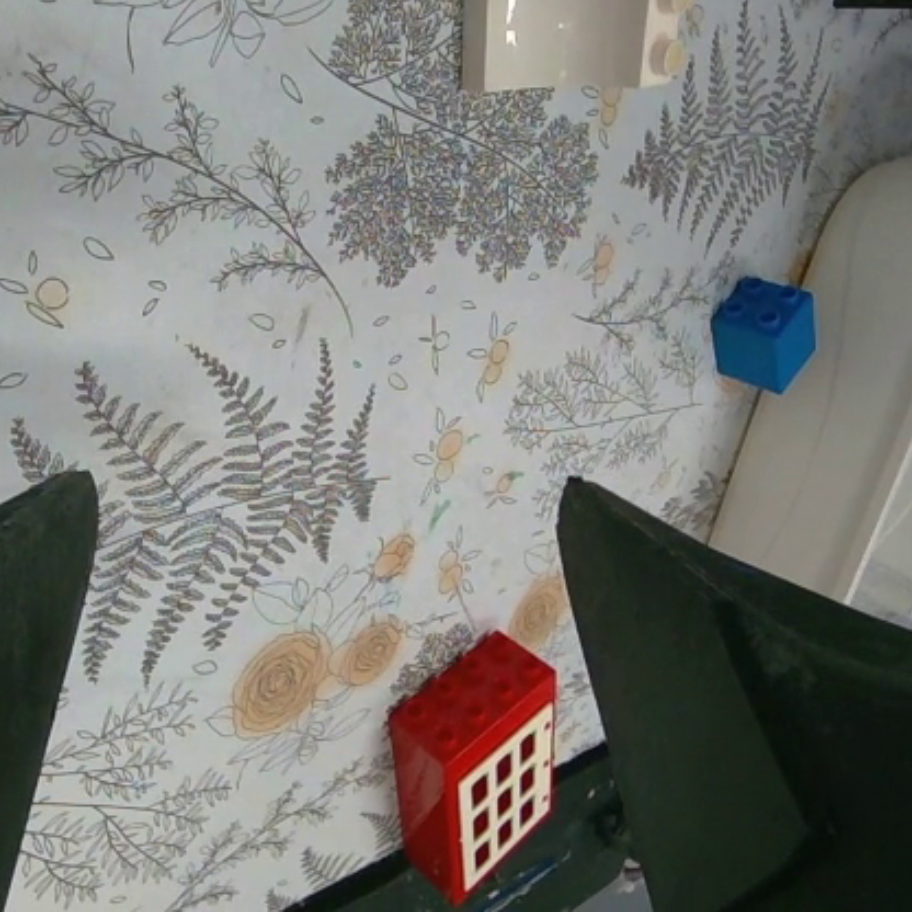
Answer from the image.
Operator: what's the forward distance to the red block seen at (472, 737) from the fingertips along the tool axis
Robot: About 2.5 cm.
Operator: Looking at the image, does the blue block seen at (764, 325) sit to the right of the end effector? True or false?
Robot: True.
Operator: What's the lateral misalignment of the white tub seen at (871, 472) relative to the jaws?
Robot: 24.9 cm right.
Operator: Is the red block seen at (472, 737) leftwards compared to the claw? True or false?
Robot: False.
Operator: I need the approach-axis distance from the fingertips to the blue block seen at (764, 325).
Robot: About 18.3 cm.
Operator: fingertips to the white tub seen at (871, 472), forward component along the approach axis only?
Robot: About 14.5 cm.
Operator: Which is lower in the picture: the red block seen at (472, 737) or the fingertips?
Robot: The red block seen at (472, 737).
